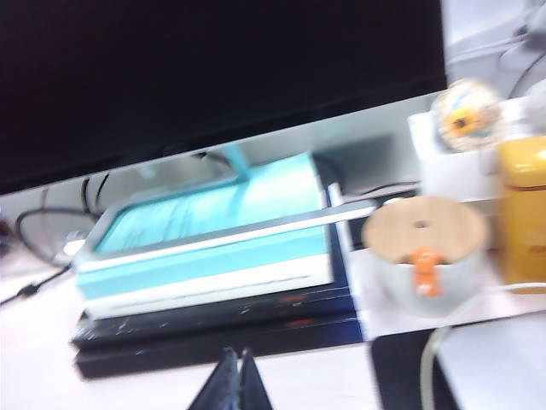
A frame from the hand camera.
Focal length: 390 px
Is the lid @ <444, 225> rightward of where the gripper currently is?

yes

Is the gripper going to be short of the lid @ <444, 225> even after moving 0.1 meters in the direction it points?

yes

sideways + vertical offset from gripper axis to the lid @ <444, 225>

right by 0.157 meters; down by 0.121 meters

